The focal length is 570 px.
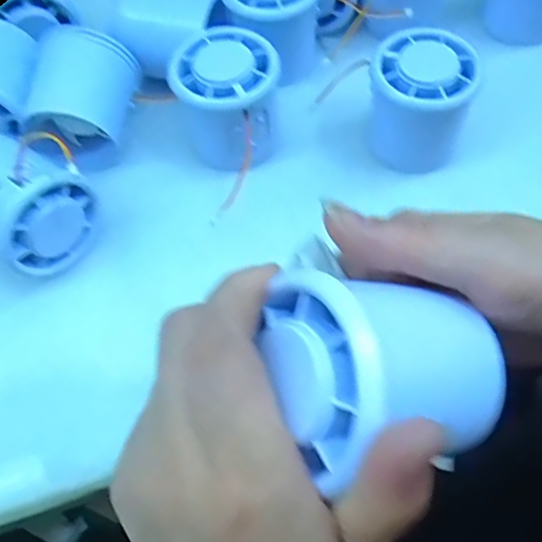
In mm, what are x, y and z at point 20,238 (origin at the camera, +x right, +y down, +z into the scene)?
(-116, -15, 272)

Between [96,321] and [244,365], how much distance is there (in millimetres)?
185

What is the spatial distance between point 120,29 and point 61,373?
0.617ft

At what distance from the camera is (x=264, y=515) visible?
0.419 ft

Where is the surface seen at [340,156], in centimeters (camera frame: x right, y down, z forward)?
(4.1, -6.7, 33.3)

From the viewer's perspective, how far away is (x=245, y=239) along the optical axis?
12.06 inches

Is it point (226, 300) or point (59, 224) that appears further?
point (59, 224)

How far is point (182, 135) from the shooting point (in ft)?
1.097

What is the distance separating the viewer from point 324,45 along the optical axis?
0.379 metres

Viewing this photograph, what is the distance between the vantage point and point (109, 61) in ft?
1.053

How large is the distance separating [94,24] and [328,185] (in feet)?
0.512

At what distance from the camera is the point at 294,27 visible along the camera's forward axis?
33.4 centimetres

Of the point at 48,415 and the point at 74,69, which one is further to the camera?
the point at 74,69

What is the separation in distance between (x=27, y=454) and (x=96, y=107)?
18.5 centimetres

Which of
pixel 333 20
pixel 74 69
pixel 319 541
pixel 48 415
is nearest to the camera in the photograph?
pixel 319 541

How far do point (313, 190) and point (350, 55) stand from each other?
0.098 metres

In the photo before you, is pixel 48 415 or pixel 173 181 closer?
pixel 48 415

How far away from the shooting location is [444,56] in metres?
0.285

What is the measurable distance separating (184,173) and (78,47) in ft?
0.287

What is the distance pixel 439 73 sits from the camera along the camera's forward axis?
0.281m

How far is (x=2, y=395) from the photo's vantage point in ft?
0.915

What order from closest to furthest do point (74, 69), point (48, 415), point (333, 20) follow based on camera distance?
1. point (48, 415)
2. point (74, 69)
3. point (333, 20)

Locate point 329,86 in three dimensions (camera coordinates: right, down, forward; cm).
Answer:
(3.6, -11.2, 34.6)
